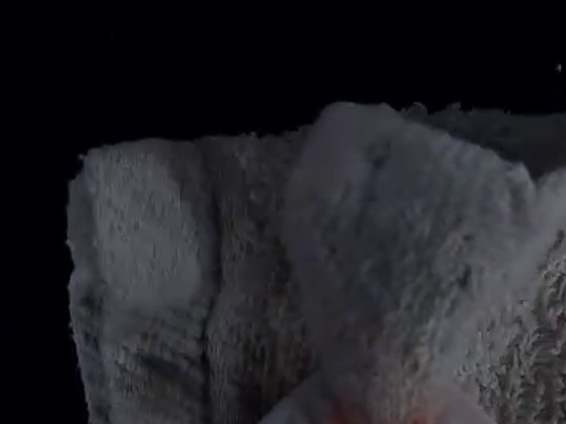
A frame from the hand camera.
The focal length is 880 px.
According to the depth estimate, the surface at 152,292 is 12.5 cm from the camera.
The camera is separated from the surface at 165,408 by 12.6 cm.
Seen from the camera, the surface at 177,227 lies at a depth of 12.5 cm.
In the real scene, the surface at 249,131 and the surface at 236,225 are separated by 1.6 cm, point to point.
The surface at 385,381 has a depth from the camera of 12.4 cm.
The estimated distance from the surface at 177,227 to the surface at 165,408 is 2.7 cm.
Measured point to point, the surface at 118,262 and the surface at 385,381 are 4.2 cm apart.
